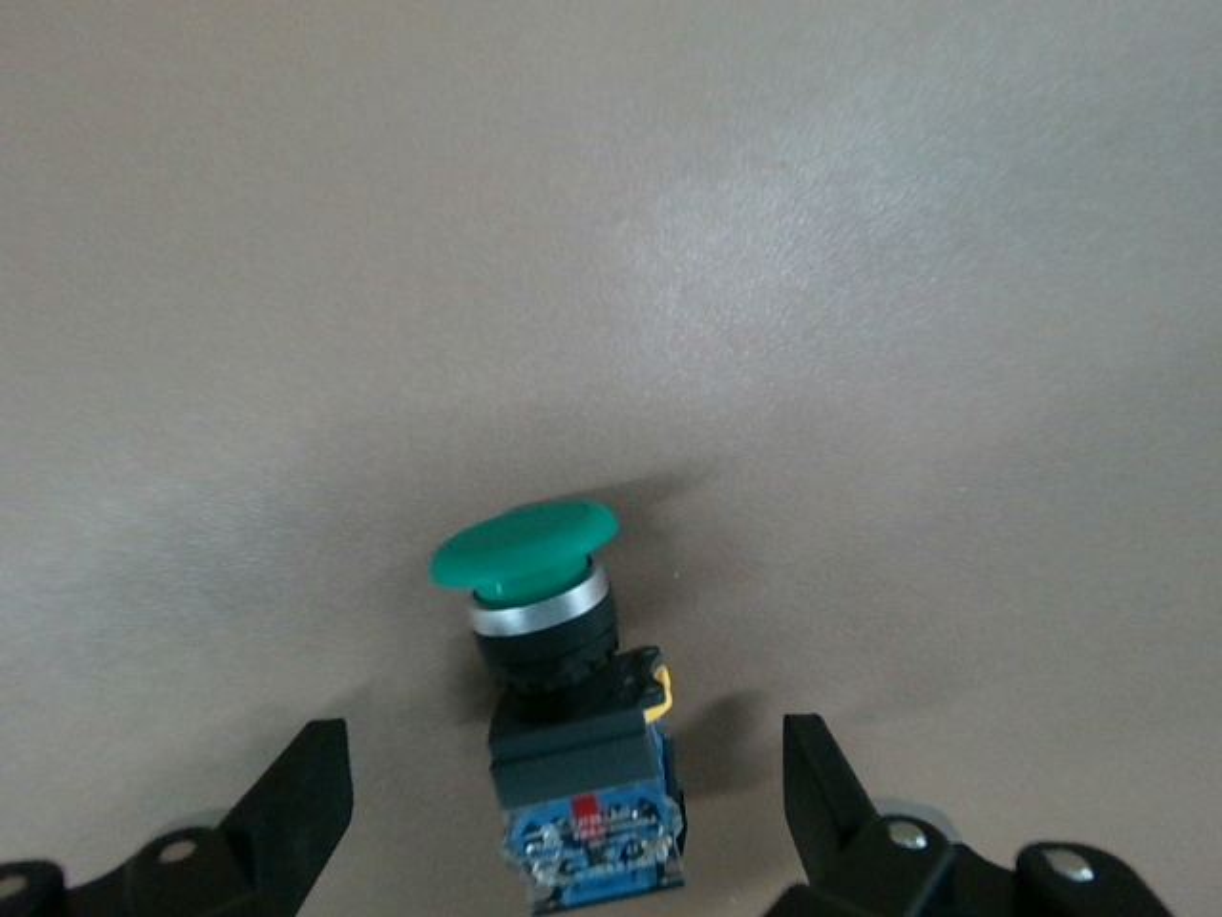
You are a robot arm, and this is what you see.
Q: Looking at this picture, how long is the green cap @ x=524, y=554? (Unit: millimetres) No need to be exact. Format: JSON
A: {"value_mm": 36}
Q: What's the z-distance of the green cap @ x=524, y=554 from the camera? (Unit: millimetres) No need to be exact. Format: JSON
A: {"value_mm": 145}
